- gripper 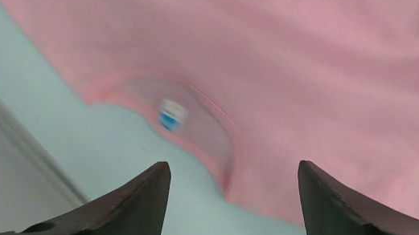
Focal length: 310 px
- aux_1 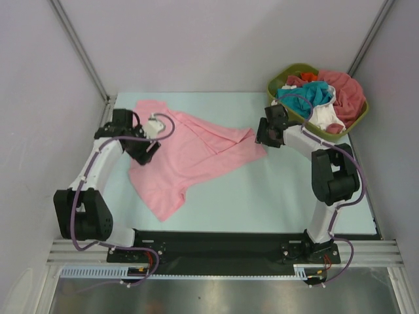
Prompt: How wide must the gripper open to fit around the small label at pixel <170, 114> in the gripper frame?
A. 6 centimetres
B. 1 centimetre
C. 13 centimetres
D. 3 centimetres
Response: D

